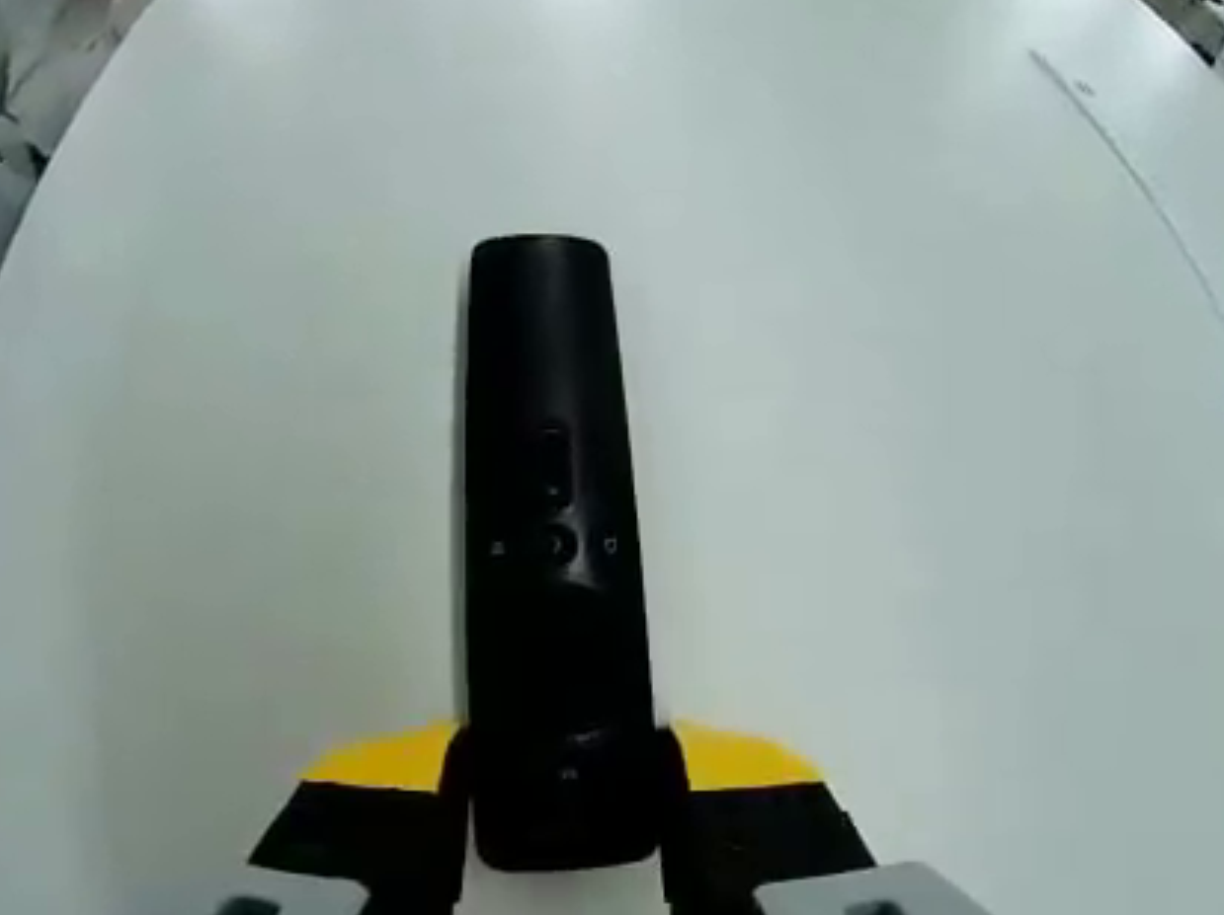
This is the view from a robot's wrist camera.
From the look of it, the black remote control is 4 in from the camera.
